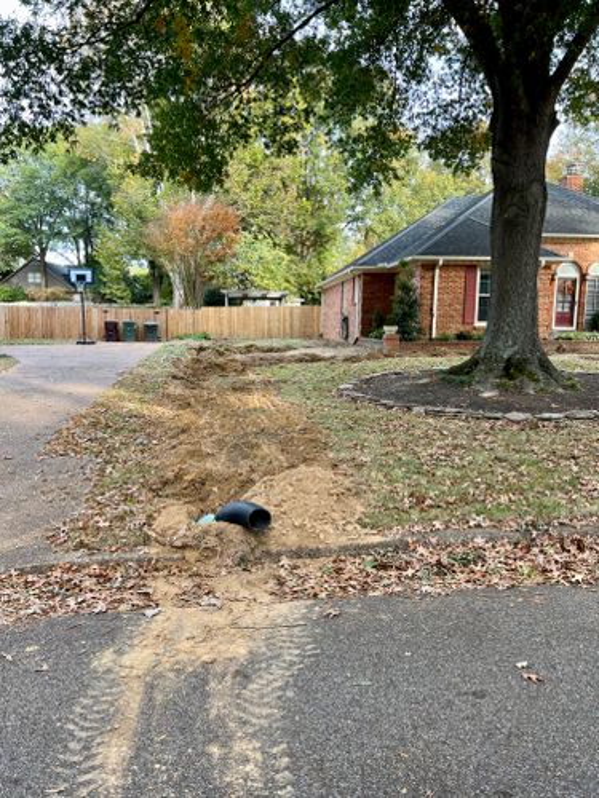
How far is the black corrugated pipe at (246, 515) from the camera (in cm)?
418.0
